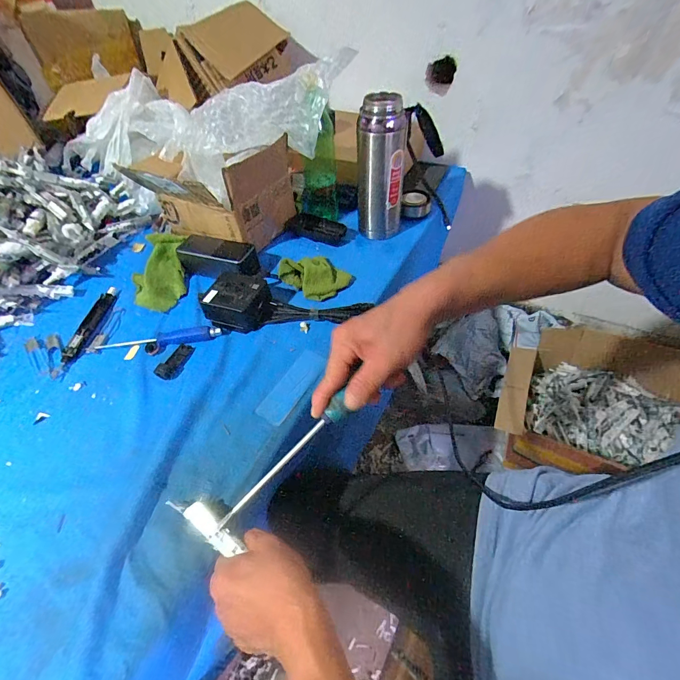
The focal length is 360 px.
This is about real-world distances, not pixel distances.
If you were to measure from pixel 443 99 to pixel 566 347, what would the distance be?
696 millimetres

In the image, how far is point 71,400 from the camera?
0.469 meters

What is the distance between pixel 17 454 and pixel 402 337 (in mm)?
470

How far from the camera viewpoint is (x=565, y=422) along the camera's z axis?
0.902 m

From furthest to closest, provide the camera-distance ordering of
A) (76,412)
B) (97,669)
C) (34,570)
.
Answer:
(76,412)
(34,570)
(97,669)

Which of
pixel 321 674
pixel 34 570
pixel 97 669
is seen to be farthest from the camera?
pixel 34 570

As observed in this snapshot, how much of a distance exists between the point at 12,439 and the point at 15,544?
13.8cm

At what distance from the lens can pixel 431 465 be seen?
1006 millimetres

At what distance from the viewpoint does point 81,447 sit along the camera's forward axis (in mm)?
425

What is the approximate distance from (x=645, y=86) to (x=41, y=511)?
110.1 cm

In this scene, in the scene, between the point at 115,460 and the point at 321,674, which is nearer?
the point at 321,674

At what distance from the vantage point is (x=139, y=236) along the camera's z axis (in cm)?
73.4

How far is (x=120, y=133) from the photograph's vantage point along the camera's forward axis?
28.36 inches

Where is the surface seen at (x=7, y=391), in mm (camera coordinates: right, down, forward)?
(-446, 69, 482)

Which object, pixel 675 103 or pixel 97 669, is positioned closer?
pixel 97 669

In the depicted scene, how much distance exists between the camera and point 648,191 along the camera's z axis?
0.702 meters

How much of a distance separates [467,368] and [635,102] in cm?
67.6

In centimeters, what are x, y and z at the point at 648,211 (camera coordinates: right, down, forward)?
(26.8, -11.2, 31.1)

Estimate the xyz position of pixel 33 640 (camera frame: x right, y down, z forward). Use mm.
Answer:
(-261, 255, 305)

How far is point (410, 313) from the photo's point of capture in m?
0.311

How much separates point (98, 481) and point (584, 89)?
39.43 inches

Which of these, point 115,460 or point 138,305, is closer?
point 115,460

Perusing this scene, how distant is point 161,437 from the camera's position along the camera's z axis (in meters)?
0.424
